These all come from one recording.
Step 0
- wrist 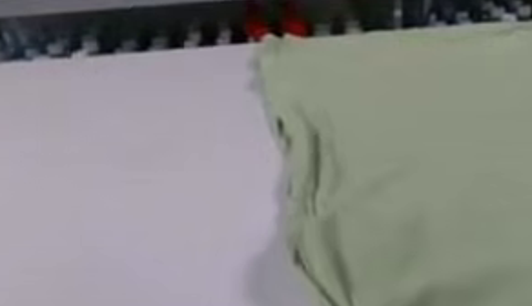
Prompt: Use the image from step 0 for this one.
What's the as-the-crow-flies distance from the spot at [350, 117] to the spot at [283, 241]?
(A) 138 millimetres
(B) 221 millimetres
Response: (A)

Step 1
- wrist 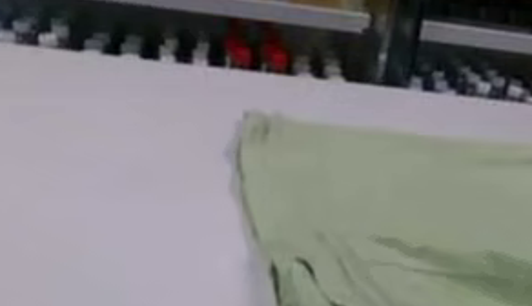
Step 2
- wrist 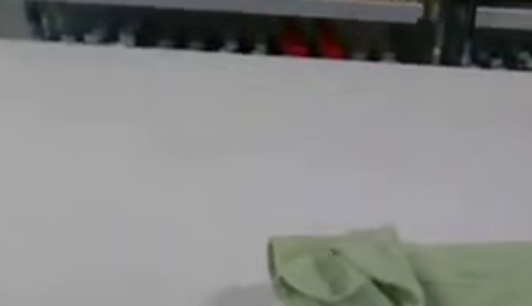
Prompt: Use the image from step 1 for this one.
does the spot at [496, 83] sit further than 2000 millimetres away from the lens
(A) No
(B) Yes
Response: (A)

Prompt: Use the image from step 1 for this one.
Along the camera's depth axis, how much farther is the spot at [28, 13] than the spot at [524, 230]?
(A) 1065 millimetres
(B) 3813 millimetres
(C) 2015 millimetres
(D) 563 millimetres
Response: (A)

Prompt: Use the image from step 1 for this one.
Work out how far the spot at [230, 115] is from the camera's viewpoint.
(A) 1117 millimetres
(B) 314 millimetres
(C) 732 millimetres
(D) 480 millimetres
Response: (D)

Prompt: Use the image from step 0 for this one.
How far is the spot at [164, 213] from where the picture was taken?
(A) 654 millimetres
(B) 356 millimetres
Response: (B)

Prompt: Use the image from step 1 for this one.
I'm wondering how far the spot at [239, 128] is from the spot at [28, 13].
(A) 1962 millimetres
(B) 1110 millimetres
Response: (B)

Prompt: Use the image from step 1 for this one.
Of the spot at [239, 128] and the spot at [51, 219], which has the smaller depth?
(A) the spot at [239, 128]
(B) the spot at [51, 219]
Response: (B)

